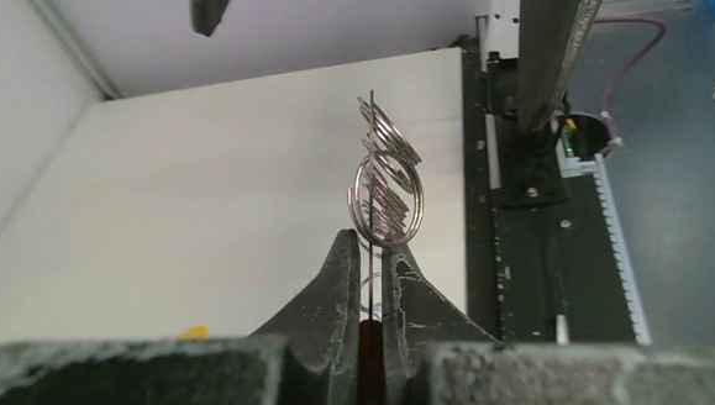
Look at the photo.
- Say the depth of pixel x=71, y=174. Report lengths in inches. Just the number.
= 34.8
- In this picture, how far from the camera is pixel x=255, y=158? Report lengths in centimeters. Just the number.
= 78.5
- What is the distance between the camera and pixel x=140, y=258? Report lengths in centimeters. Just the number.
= 71.3
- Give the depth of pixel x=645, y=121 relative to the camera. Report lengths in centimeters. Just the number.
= 62.3
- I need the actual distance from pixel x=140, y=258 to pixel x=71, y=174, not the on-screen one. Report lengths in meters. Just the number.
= 0.278
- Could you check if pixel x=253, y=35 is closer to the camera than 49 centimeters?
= no
